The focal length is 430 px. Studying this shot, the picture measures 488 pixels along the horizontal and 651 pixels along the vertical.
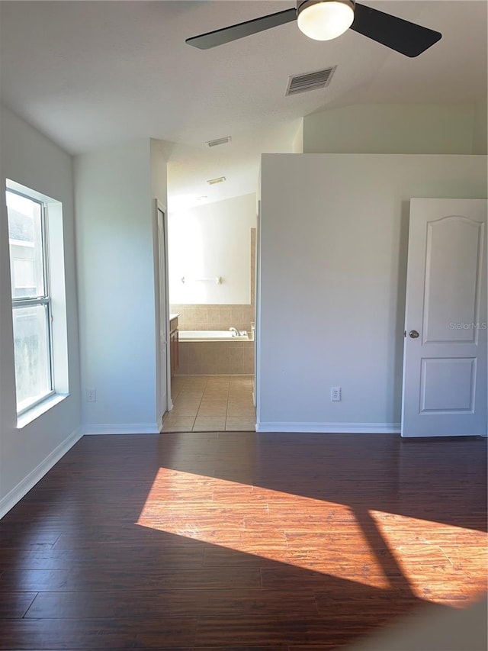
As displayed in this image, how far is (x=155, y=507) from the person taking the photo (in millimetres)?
2760

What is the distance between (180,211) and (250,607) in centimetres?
636

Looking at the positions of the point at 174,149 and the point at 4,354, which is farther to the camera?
the point at 174,149

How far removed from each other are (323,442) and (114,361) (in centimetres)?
204

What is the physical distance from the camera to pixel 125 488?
3002 mm

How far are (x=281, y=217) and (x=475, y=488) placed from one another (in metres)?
2.64

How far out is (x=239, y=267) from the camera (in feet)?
23.9

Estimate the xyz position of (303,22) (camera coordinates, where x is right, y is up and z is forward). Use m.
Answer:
(0.24, 1.19, 1.69)

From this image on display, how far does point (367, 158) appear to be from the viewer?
3854 mm

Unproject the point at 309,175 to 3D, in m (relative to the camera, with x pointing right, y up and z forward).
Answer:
(0.59, 1.34, 3.85)

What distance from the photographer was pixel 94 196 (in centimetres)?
378

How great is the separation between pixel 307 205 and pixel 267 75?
1192mm

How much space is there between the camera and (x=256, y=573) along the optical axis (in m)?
2.14

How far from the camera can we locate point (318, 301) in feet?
13.0

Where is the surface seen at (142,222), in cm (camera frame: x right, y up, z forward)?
(-90, 91, 380)

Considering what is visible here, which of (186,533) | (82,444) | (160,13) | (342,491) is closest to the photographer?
(160,13)

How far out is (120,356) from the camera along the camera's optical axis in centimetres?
392

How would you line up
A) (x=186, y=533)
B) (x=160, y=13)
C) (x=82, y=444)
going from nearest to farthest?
(x=160, y=13), (x=186, y=533), (x=82, y=444)

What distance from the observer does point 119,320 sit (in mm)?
3891

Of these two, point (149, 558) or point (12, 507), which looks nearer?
point (149, 558)

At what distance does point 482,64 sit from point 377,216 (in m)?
1.34

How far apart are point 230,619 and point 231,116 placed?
3465 mm

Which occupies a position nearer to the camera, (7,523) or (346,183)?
(7,523)
